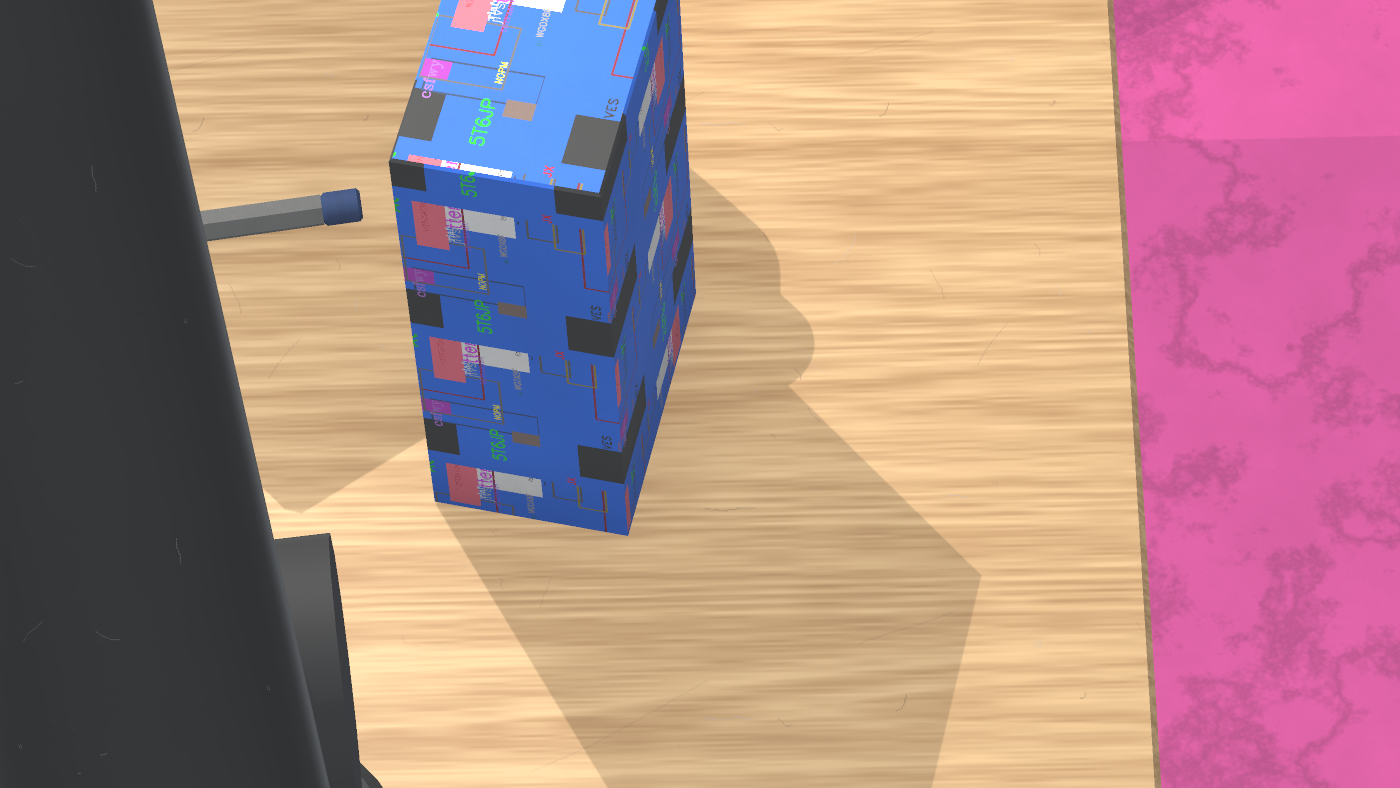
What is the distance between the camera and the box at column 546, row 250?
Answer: about 1.39 meters
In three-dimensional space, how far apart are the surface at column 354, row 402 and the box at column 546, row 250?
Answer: about 0.16 meters
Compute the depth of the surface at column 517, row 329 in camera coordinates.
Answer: about 1.43 meters
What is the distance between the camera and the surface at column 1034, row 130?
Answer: about 1.58 meters
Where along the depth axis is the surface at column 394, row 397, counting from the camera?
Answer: about 1.54 meters
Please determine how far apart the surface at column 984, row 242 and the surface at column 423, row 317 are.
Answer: about 0.21 meters
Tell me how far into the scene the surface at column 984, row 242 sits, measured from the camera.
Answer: about 1.56 meters
